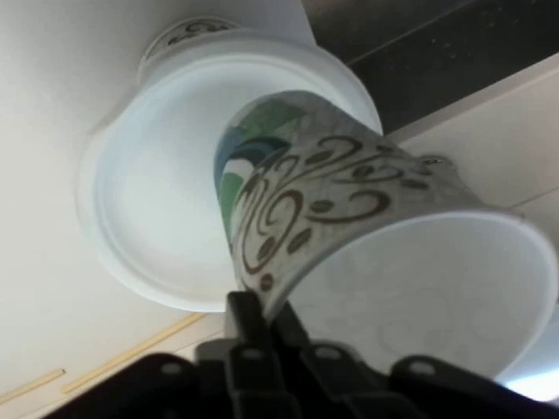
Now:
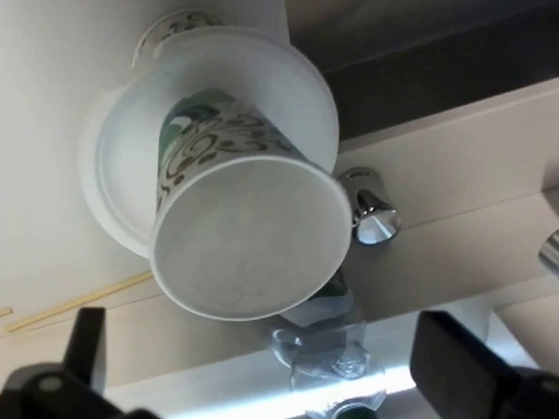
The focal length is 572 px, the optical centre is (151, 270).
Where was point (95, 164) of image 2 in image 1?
[98, 217]
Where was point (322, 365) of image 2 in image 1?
hidden
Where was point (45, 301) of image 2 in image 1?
[97, 356]
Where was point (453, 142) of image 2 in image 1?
[538, 105]
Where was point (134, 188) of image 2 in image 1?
[150, 235]
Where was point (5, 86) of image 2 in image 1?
[6, 141]
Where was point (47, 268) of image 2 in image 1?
[91, 322]
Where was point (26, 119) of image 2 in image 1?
[36, 172]
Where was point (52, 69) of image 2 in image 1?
[52, 114]
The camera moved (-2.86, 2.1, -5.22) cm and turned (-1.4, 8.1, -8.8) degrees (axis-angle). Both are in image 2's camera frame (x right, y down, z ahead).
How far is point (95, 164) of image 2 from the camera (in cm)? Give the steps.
Same point in image 1: (98, 217)
Lens distortion: small
Corrected for the turn = (98, 217) rotated by (1.4, -8.1, 8.8) degrees = (25, 188)
Disparity in x = 25 - 95 = -70 px
Pixels from centre = 25 - 151 = -126 px
Depth = (focal length * move right - pixels from centre * move ahead) / disparity = (572 * (-2.86) - (-126) * (-5.22)) / (-70) = (-1635.92 - 657.72) / (-70) = -2293.64 / (-70) = 32.8 cm
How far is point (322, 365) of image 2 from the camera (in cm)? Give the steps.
Same point in image 1: hidden, so can't triangulate
Depth by eye ~ 39.1 cm
